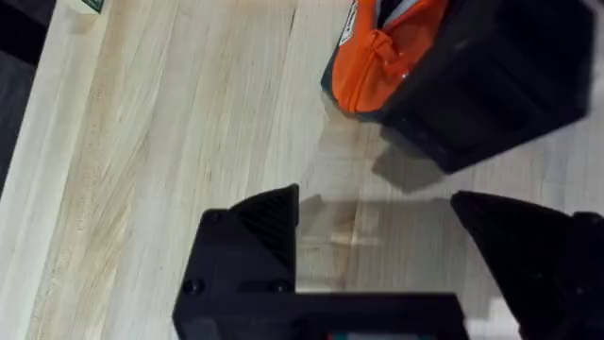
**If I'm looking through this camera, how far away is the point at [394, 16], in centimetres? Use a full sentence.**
The point at [394, 16] is at a depth of 22.6 cm.

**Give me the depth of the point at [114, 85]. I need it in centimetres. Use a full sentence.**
The point at [114, 85] has a depth from the camera of 38.7 cm.

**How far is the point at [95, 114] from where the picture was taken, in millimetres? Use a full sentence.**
Along the camera's viewing axis, the point at [95, 114] is 386 mm out.

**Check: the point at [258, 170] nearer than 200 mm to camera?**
no

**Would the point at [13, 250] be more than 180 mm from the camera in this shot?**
yes

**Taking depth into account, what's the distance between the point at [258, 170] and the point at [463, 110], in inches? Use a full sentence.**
Going straight from the point at [258, 170] to the point at [463, 110] covers 9.4 in.

